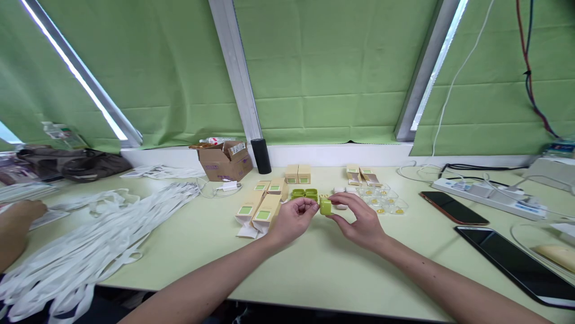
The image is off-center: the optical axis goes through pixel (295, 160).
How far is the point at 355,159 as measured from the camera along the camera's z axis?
2.440 feet

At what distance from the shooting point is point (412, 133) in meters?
0.708

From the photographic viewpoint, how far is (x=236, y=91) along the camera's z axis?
65.4 centimetres

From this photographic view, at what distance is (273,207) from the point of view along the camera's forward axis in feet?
1.321

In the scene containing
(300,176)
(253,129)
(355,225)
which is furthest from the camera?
(253,129)

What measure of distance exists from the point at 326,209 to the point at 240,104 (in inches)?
27.64

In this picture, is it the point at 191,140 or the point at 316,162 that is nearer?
the point at 316,162

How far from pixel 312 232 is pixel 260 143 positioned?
0.484 m

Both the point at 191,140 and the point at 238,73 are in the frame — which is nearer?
the point at 238,73

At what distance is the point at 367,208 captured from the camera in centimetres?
27.7

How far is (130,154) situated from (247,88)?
913mm

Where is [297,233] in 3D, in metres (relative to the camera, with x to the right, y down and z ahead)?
(0.003, 0.185, 0.276)

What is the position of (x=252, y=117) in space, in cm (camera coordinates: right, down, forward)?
(-21.4, -28.0, 71.4)

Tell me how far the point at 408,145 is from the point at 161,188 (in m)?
1.163

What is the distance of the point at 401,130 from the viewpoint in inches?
27.83

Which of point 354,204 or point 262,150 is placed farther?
point 262,150

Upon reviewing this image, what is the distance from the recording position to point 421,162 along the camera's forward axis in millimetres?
708

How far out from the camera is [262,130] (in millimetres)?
787

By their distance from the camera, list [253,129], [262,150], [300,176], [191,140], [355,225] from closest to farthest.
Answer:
[355,225] < [300,176] < [262,150] < [253,129] < [191,140]

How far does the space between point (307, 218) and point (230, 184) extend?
0.415 meters

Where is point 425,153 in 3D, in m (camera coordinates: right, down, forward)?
(0.615, -0.042, 0.680)

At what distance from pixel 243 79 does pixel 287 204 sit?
0.702 metres

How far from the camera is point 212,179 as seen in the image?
26.01 inches
